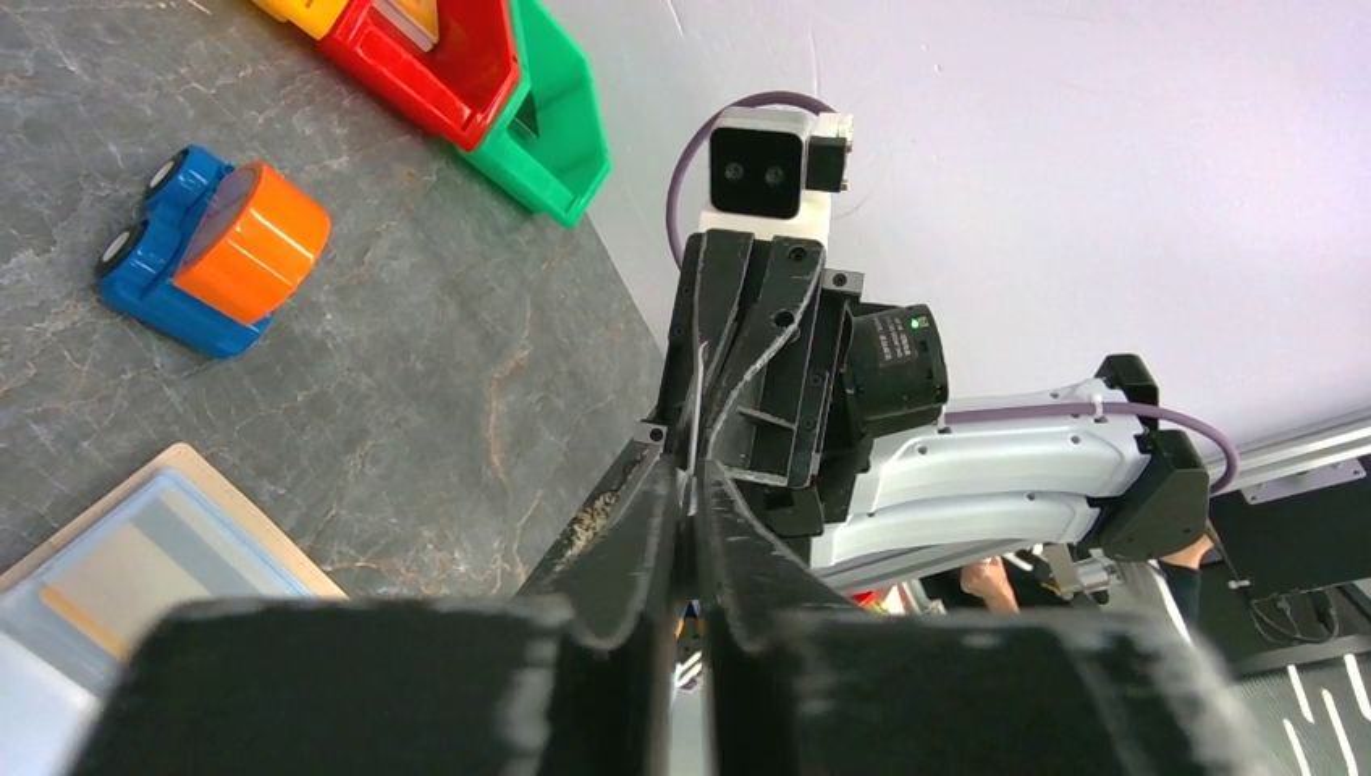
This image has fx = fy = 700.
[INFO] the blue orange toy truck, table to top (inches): 3.0
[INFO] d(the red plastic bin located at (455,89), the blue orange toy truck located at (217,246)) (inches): 12.7
